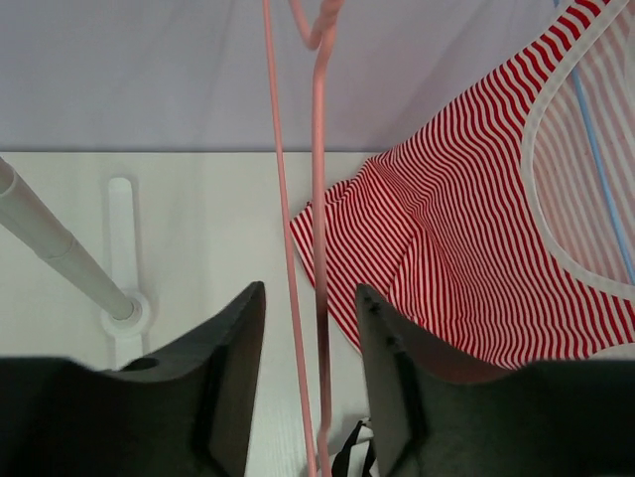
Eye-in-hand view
Given the surface at (354, 242) and the surface at (545, 244), return the one closer to the camera.
surface at (545, 244)
please estimate depth for the surface at (349, 36)
Use centimetres.
41.7
Could you check which is nearer to the camera, the surface at (299, 22) or the surface at (47, 340)?
surface at (299, 22)
How far does the camera sit from the surface at (332, 226)? Use centimetres.
56.1
Distance of the surface at (131, 63) from the lens? Use centimetres.
41.2
Roughly how far is the surface at (332, 226) from the surface at (131, 63) in the actual scene? Use centimetres.
31.6
